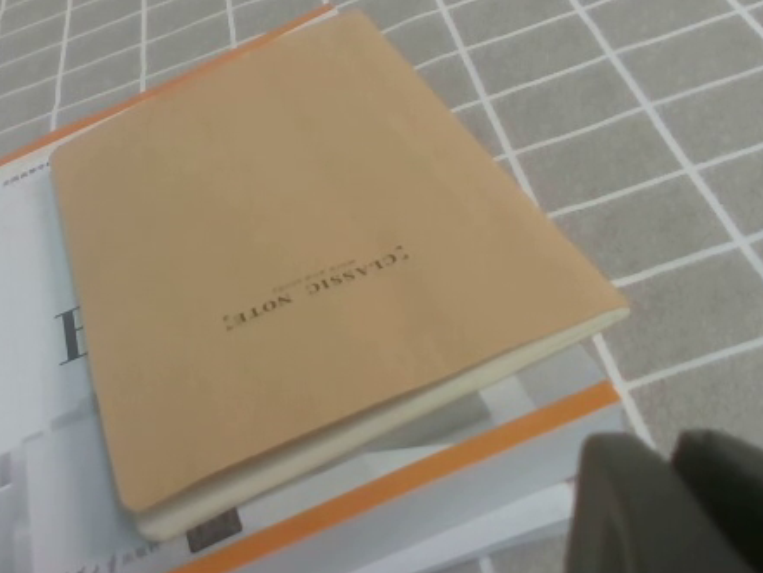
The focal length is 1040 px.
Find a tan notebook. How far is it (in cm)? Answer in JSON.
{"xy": [307, 260], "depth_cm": 33.3}
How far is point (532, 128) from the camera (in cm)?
38.4
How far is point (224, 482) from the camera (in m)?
0.281
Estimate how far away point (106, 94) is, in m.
0.526
